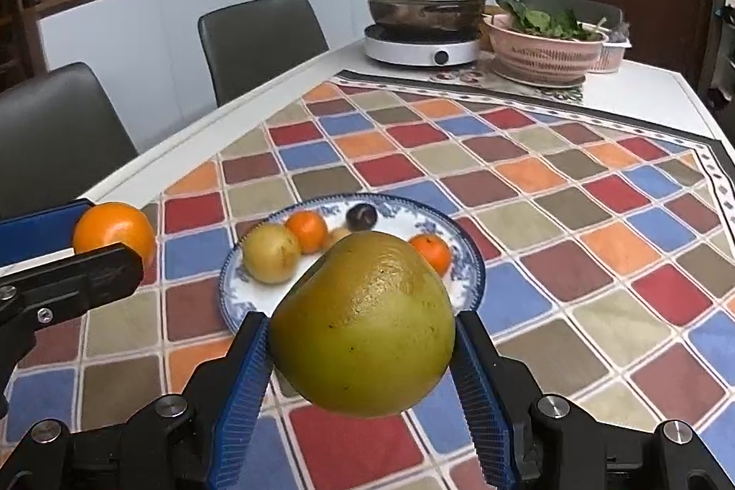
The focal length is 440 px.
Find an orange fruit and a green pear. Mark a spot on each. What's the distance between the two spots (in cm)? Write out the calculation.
Orange fruit: pixel (112, 221), depth ≈ 13.7 cm
Green pear: pixel (363, 331), depth ≈ 9.5 cm
Gap in the image plane ≈ 9.0 cm
Depth gap = 13.7 - 9.5 = 4.2 cm
Distance = √(gap in the image plane² + depth gap²) = √(9.0² + 4.2²) = 9.9 cm
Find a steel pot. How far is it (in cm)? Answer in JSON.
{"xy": [396, 7], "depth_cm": 80.6}
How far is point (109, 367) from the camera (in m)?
0.289
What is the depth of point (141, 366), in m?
0.293
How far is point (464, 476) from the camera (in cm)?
22.1
